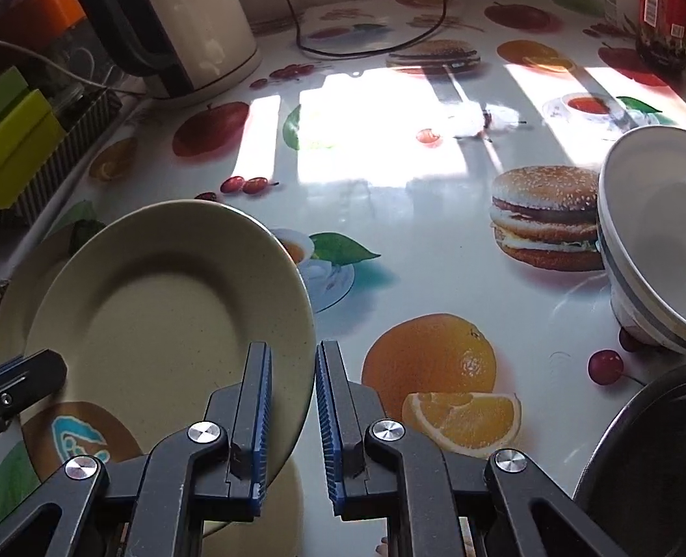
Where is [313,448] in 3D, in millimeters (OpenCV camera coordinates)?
(-12, 79, 174)

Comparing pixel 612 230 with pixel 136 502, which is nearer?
pixel 136 502

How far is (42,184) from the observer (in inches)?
13.66

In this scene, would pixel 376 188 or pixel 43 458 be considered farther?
pixel 376 188

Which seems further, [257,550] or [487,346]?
[487,346]

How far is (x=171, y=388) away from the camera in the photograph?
0.456 feet

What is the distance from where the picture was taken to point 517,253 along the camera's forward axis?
206mm

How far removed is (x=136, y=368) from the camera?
0.145m

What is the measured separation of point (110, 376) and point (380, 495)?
0.129 m

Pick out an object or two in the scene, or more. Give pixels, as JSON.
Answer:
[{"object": "red jar", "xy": [666, 4]}, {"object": "steel bowl", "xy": [679, 485]}]

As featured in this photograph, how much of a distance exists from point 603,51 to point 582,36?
37mm

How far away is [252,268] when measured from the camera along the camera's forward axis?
0.483 feet

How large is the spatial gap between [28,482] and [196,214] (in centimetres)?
22.2

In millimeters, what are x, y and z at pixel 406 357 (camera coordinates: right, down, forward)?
(31, 38, 190)

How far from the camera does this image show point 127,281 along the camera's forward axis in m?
0.164

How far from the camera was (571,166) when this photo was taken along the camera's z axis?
230mm

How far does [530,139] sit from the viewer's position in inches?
9.85

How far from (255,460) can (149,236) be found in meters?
0.125
